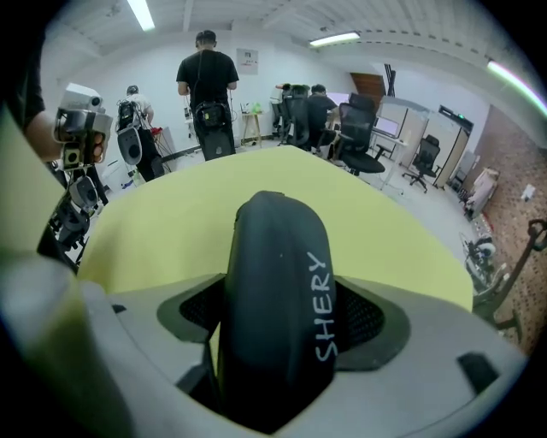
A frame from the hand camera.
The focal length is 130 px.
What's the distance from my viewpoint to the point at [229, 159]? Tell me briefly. 1.1 ft.
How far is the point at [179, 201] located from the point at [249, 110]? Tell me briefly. roughly 10.3 ft
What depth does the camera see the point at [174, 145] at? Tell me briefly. About 7.6 ft.
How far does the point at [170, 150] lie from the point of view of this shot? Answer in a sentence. I'd say 7.6 ft.
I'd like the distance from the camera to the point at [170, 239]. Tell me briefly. Estimated at 0.6 ft.
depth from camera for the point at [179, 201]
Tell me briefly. Close to 0.7 ft.
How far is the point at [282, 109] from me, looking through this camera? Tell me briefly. Roughly 5.6 ft.
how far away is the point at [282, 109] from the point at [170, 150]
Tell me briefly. ~8.5 ft
